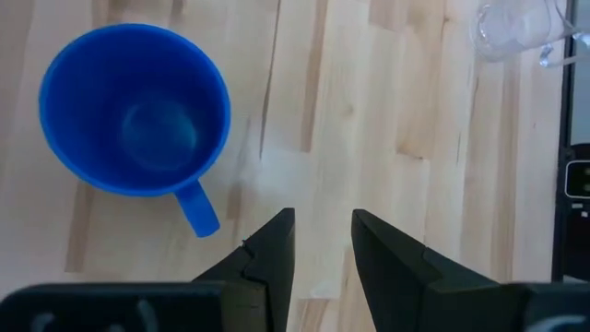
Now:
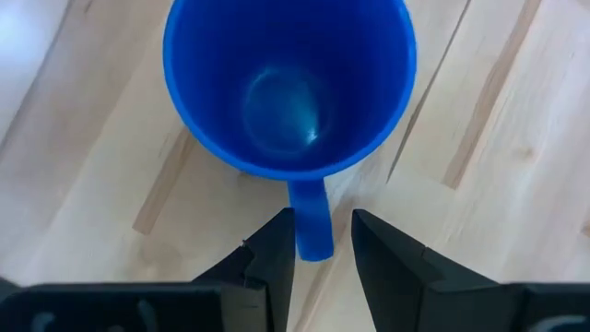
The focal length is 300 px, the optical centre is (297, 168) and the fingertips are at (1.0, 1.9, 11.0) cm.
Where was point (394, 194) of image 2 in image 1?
[269, 171]
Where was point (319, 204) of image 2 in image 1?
[201, 198]
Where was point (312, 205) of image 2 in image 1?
[197, 201]
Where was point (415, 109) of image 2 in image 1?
[264, 100]
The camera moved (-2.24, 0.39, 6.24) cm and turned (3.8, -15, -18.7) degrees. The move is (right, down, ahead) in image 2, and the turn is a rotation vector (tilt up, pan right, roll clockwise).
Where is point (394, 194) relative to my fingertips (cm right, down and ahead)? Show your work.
Same point in image 1: (269, 171)
Lens distortion: small
With the camera's turn undone = (269, 171) rotated by (-3.8, 15, 18.7) degrees = (344, 194)
Parallax in x = 344 - 394 = -50 px
Pixels from centre = 344 - 297 = 47 px
Depth = (focal length · move right - pixels from centre · move ahead) / parallax = (300 · (-2.24) - 47 · 6.24) / (-50) = (-672 - 293.28) / (-50) = -965.28 / (-50) = 19.3 cm
Right of the camera = (x - centre x) · depth / focal length = (394 - 297) · 19.3 / 300 = 6.2 cm
Down from the camera = (y - centre y) · depth / focal length = (194 - 168) · 19.3 / 300 = 1.7 cm
Offset = (right, down, depth) - fingertips = (6.2, 1.7, 19.3) - (1.0, 1.9, 11.0) = (5.2, -0.2, 8.3) cm
Between the fingers? no
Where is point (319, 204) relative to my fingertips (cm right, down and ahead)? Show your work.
Same point in image 1: (201, 198)
Lens distortion: small
With the camera's turn undone = (201, 198) rotated by (-3.8, 15, 18.7) degrees = (274, 197)
Parallax in x = 274 - 319 = -45 px
Pixels from centre = 274 - 297 = -23 px
Depth = (focal length · move right - pixels from centre · move ahead) / parallax = (300 · (-2.24) - (-23) · 6.24) / (-45) = (-672 - (-143.52)) / (-45) = -528.48 / (-45) = 11.7 cm
Right of the camera = (x - centre x) · depth / focal length = (319 - 297) · 11.7 / 300 = 0.9 cm
Down from the camera = (y - centre y) · depth / focal length = (204 - 168) · 11.7 / 300 = 1.4 cm
Offset = (right, down, depth) - fingertips = (0.9, 1.4, 11.7) - (1.0, 1.9, 11.0) = (-0.1, -0.5, 0.7) cm
Between the fingers? maybe
